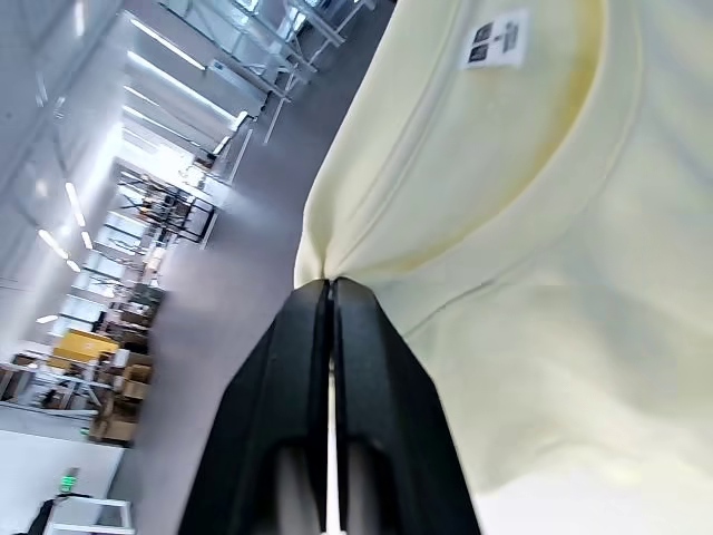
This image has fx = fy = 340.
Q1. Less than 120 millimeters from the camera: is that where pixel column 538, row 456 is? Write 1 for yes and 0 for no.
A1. 0

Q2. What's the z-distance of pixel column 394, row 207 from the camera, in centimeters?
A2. About 9.8 centimeters.

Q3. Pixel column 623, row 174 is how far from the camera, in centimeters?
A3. About 14.6 centimeters.

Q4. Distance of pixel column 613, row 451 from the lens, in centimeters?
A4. About 15.9 centimeters.

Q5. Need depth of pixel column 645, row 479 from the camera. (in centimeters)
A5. About 15.6 centimeters.

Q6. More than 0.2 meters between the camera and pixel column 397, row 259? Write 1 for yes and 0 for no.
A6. 0

